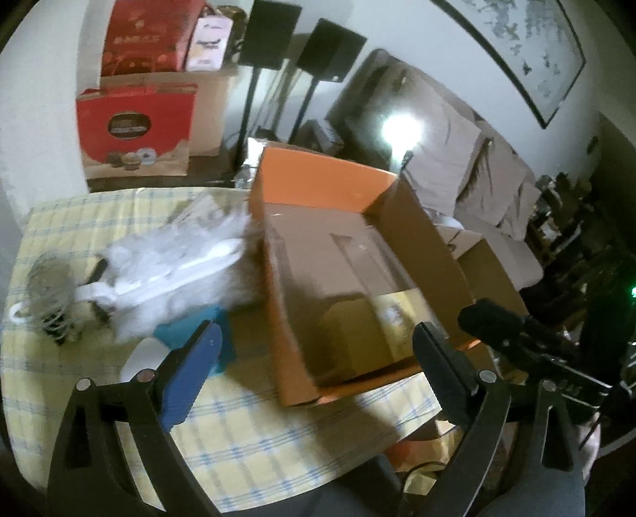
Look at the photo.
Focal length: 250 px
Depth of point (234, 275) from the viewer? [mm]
Approximately 225 millimeters

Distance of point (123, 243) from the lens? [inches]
Approximately 7.4 inches

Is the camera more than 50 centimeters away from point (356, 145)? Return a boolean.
True

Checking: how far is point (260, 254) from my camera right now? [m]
Approximately 0.243 meters

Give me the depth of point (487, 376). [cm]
Approximately 6.7 centimeters

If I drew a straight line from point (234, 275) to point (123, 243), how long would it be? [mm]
Approximately 120 millimeters

